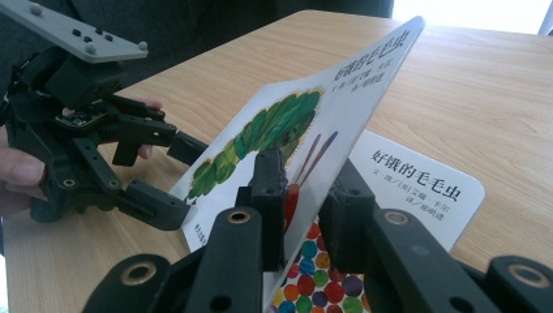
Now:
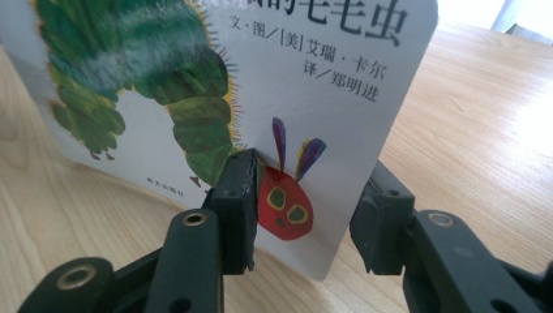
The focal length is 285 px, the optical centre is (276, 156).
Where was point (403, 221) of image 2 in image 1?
on the gripper
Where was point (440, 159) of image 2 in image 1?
[521, 187]
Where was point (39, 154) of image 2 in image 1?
hidden
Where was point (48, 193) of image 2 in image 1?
[169, 246]
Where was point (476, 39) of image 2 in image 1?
[536, 49]
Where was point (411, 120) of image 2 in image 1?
[481, 148]
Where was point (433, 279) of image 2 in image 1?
on the gripper
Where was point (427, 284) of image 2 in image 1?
on the gripper
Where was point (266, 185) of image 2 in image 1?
hidden
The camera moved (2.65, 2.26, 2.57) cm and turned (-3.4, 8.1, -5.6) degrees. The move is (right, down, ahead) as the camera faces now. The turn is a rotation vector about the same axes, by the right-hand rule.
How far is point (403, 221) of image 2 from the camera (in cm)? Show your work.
Same point in image 1: it moves with the camera, so can't triangulate
Depth by eye: about 7.3 cm
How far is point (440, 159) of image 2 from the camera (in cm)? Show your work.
Same point in image 1: (521, 187)
Lens distortion: small
Corrected for the turn = (521, 187) rotated by (3.4, -8.1, 5.6) degrees = (454, 187)
Shift in y = 187 - 159 = 28 px
Pixels from centre = 187 - 156 = 31 px
Depth = (focal length * move down - pixels from centre * move ahead) / shift = (285 * 2.26 - 31 * 2.57) / 28 = (644.1 - 79.67) / 28 = 564.43 / 28 = 20.2 cm
